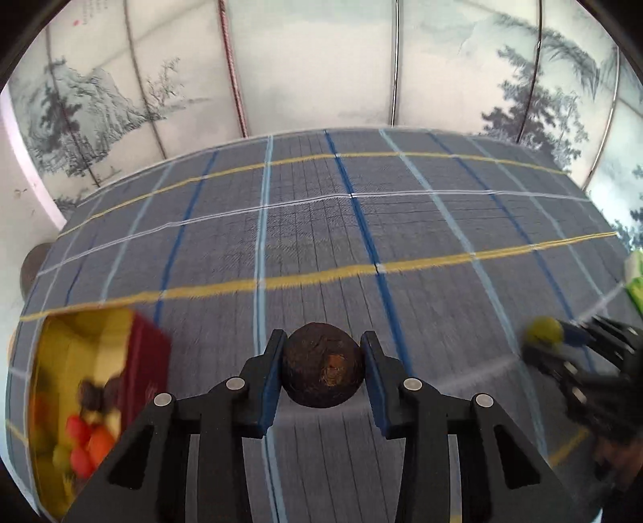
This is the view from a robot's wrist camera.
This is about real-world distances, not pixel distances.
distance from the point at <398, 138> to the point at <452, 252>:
275 mm
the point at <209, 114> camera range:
653 mm
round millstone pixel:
Can't see any round millstone
